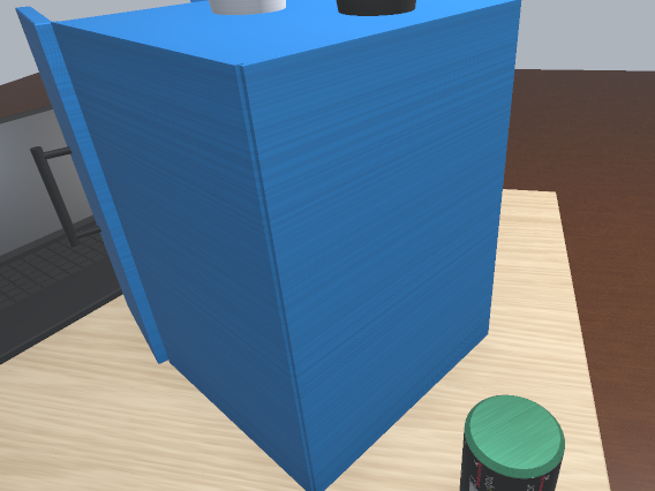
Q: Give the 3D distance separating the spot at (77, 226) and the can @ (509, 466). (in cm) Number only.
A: 82
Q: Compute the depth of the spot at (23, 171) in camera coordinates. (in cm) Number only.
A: 89
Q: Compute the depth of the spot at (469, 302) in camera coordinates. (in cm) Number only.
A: 55
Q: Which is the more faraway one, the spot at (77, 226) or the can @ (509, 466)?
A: spot at (77, 226)
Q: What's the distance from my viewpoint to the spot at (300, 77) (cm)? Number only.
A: 30
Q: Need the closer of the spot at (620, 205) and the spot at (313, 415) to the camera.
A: spot at (313, 415)
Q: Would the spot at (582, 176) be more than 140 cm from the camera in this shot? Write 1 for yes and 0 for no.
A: 1
